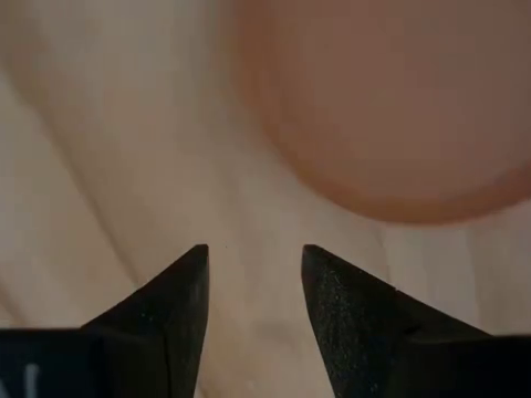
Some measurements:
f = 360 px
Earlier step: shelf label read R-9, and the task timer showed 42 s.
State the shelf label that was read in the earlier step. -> The shelf label was R-9.
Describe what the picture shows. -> Two dark gripper fingers point toward a pale wooden surface, with part of a blurry, rounded reddish-brown object at the upper right.
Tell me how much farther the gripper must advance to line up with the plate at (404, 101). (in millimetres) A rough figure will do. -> 75 mm.
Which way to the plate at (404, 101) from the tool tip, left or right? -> Right.
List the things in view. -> Reddish-brown round object, wooden surface, dark gripper fingers
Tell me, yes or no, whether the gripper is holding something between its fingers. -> No
